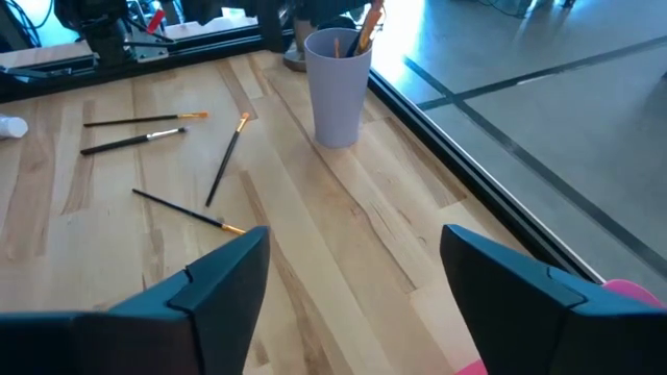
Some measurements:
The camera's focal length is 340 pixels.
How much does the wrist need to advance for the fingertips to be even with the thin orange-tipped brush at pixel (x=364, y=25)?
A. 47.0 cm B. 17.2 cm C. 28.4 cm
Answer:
C.
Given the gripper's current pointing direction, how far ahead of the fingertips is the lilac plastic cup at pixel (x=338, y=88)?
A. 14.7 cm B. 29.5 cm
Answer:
B.
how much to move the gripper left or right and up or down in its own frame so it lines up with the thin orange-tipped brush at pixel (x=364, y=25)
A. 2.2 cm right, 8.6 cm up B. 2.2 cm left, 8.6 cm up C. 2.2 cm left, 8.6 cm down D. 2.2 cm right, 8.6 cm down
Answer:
A.
